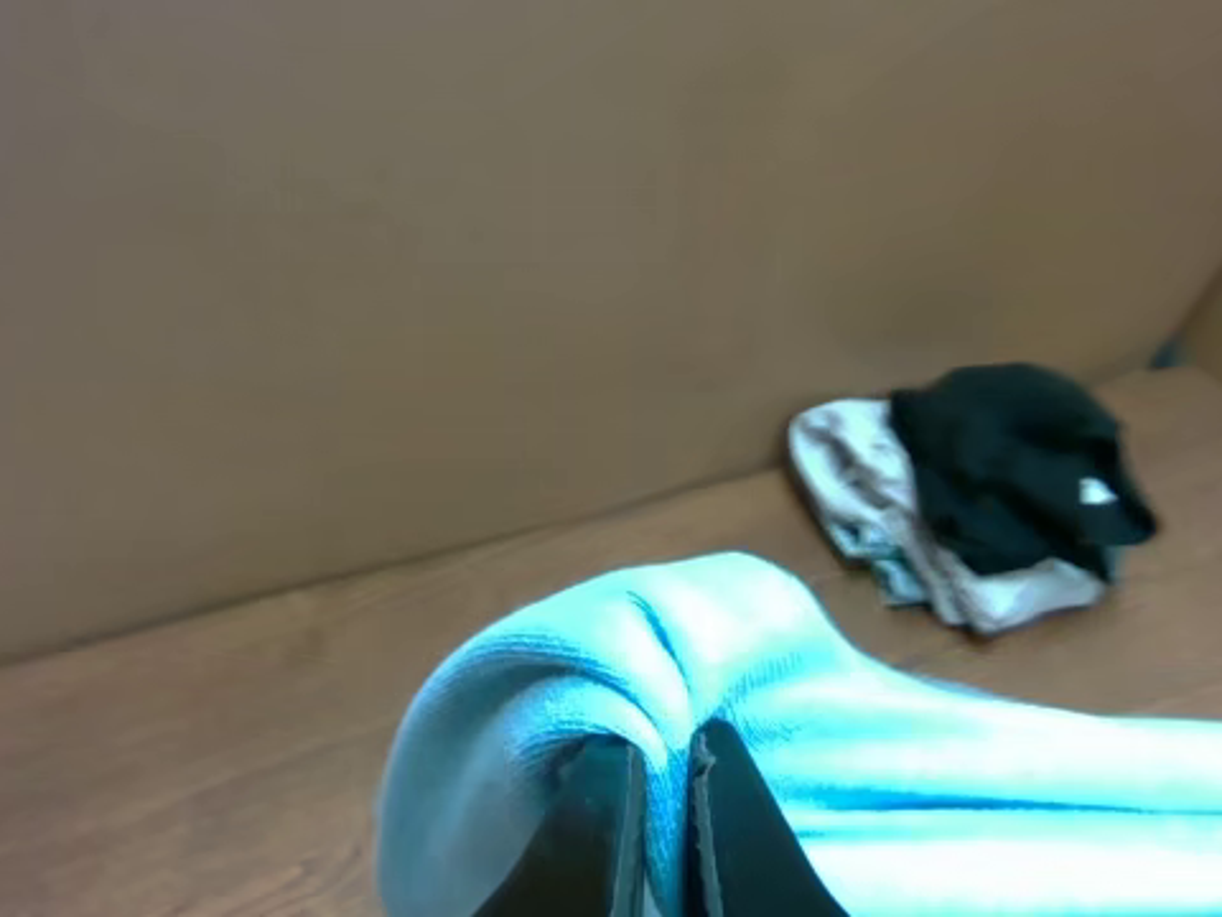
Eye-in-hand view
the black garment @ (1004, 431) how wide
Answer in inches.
7.3 inches

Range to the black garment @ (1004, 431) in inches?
29.3 inches

